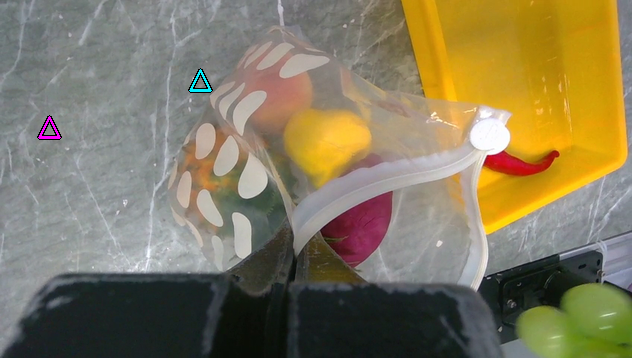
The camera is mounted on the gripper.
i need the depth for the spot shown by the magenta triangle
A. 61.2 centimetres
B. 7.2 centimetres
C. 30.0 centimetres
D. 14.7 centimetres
C. 30.0 centimetres
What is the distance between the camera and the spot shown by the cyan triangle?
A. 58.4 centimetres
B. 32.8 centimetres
B. 32.8 centimetres
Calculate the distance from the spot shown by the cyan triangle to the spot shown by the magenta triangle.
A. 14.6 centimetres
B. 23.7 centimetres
A. 14.6 centimetres
